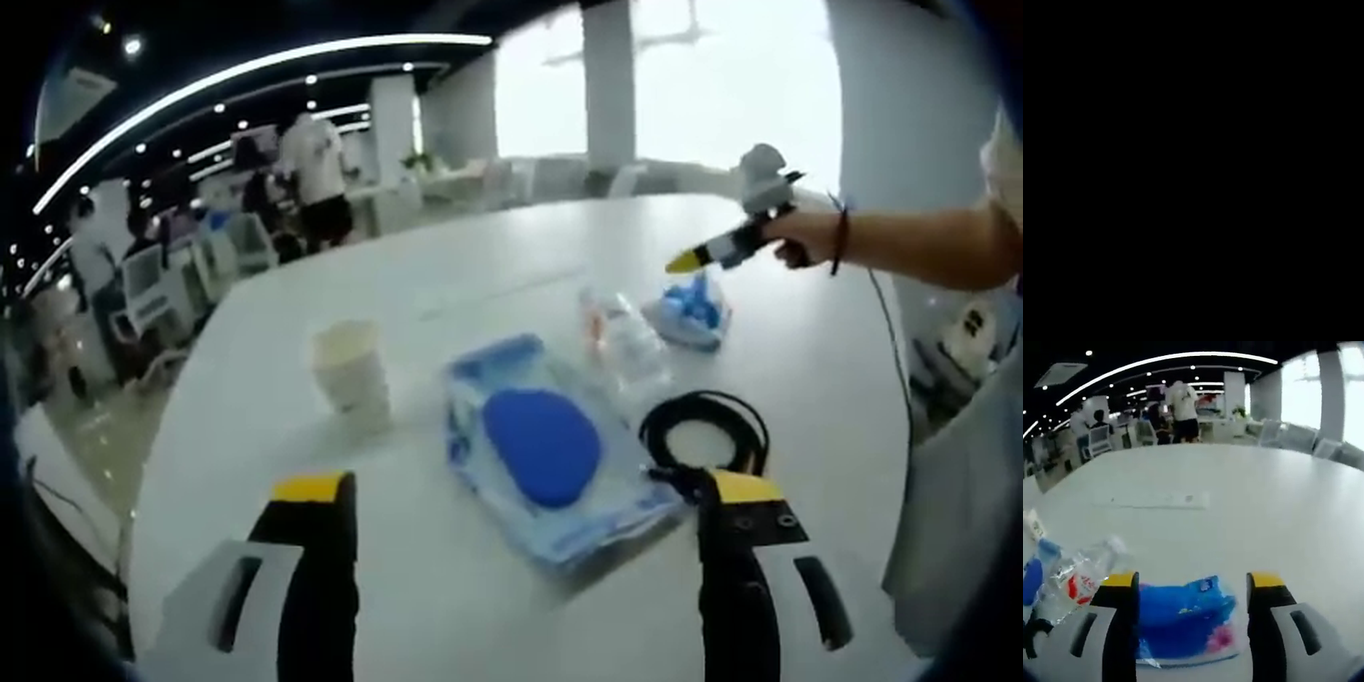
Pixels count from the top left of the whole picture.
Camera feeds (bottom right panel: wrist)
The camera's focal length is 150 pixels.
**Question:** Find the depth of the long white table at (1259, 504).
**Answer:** 30.3 centimetres.

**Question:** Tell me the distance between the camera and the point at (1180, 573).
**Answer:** 18.9 centimetres.

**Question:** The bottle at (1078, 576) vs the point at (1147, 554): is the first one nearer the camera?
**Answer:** Yes.

